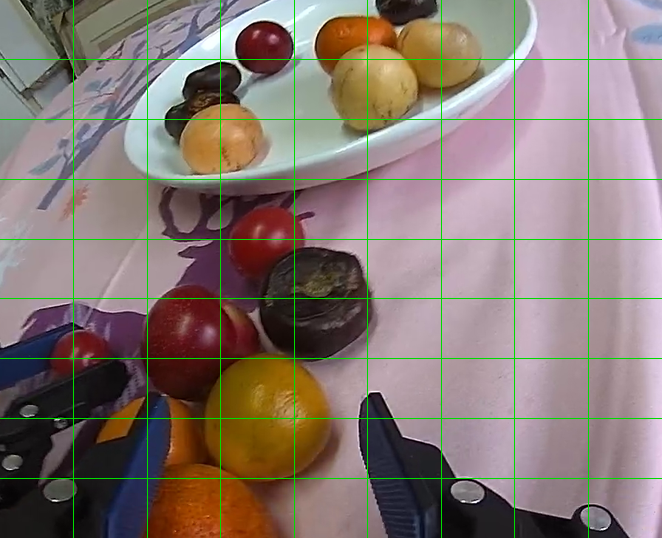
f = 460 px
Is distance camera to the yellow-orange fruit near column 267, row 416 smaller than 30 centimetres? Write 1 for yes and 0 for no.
1
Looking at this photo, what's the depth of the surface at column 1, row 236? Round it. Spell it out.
Thirty-three centimetres.
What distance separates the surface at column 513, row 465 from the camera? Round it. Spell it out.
Eleven centimetres.
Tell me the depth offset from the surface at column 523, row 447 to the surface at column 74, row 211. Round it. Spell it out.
Eighteen centimetres.
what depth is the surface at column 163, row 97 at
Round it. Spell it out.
Twenty-nine centimetres.
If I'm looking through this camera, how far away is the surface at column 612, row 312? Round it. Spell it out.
Thirteen centimetres.
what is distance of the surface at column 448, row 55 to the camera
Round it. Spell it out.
Nineteen centimetres.
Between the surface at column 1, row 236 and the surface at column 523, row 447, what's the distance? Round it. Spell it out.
Forty-two centimetres.
